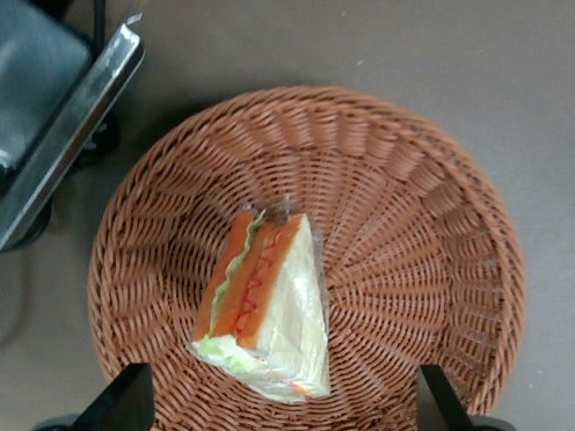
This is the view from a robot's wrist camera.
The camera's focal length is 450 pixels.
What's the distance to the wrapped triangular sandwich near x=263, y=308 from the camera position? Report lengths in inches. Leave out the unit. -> 9.2
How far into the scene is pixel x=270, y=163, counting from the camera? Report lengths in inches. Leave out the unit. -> 12.9
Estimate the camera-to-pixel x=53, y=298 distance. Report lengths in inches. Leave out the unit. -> 14.5
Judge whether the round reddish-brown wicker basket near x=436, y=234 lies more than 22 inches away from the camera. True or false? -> false
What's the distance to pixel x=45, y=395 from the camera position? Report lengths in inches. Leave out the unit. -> 15.0
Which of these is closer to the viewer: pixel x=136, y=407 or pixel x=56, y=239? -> pixel x=136, y=407
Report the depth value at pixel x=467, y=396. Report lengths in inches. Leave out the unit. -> 11.8
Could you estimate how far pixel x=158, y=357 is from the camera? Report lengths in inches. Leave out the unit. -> 13.5
